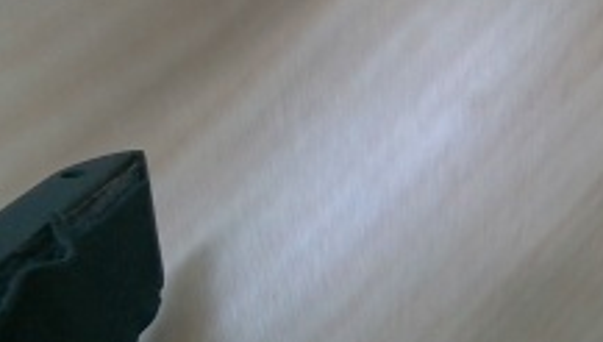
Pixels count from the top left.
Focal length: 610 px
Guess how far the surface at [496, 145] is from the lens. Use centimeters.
About 11.7 cm.
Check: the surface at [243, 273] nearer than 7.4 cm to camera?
nope
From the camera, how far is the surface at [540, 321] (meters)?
About 0.102 m.
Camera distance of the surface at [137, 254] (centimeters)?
It's about 8.8 cm away.
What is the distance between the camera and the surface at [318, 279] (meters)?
Somewhere near 0.109 m.
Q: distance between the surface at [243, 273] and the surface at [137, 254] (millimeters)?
approx 27 mm
